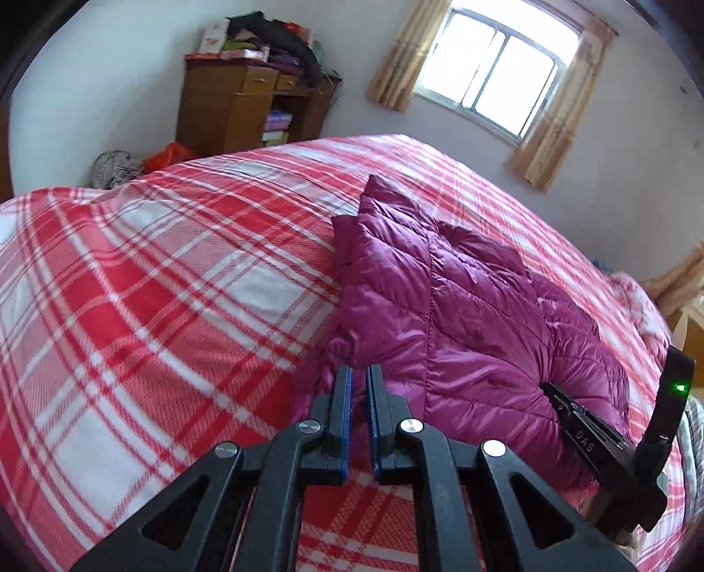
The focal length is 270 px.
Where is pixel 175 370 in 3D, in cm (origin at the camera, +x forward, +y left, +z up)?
(13.0, 10.4, -3.8)

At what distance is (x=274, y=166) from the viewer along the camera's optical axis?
33.8 centimetres

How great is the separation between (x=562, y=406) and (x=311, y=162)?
464mm

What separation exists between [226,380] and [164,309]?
0.221 ft

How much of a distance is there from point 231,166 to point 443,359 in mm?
349

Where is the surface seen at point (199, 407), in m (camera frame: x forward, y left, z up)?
(0.124, 0.084, -0.056)

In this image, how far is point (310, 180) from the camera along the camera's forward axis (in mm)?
334

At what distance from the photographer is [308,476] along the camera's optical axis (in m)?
0.07

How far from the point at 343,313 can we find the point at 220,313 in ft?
0.28

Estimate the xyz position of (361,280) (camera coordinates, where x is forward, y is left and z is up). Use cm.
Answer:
(16.4, -0.4, 1.4)

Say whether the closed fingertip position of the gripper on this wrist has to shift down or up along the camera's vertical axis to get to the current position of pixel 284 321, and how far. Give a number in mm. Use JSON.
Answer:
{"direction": "up", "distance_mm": 23}

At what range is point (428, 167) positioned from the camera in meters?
0.72

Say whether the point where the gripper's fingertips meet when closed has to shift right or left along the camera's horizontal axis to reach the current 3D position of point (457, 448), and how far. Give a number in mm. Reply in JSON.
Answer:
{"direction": "right", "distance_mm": 31}

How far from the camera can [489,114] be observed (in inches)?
61.33

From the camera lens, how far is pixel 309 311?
0.19m

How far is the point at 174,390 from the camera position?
0.12 metres

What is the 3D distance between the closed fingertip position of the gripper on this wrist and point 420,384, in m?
0.04

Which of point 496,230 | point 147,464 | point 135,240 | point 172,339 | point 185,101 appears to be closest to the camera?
point 147,464

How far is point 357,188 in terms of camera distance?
372mm

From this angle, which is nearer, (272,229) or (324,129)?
(272,229)

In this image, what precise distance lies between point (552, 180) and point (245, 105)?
6.991 ft

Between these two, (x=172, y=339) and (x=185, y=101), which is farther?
(x=185, y=101)

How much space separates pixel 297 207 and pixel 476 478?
0.925 feet

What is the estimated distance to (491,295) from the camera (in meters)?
0.20

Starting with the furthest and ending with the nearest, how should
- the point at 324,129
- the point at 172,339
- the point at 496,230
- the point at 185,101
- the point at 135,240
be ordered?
1. the point at 324,129
2. the point at 185,101
3. the point at 496,230
4. the point at 135,240
5. the point at 172,339

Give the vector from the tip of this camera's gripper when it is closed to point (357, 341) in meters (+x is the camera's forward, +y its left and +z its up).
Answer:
(0.006, -0.002, 0.016)
